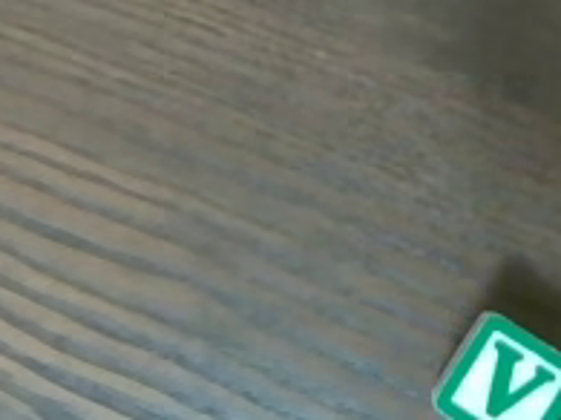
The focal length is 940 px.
**Question:** Guess how far the surface at [375, 151] is from the lens.
**Answer:** Roughly 0.285 m from the viewpoint.

**Question:** What's the as-the-crow-flies distance from the surface at [179, 7] to the surface at [199, 303]?
**Answer:** 0.093 m

**Question:** I need to know: is the surface at [12, 303] over 0.4 m from the camera?
**Answer:** no

**Question:** depth of the surface at [199, 303]
**Answer:** Maybe 0.287 m.

**Question:** Could you estimate how far the surface at [136, 254] is from the camera?
**Answer:** The depth is 0.292 m.

**Question:** What's the length of the vector from the surface at [165, 409] to the surface at [430, 67]?
**Answer:** The distance is about 0.132 m.

**Question:** Quick one: depth of the surface at [430, 67]?
**Answer:** About 0.285 m.

**Question:** How far from the surface at [136, 254] is the surface at [375, 151]?
**Answer:** I get 0.080 m.

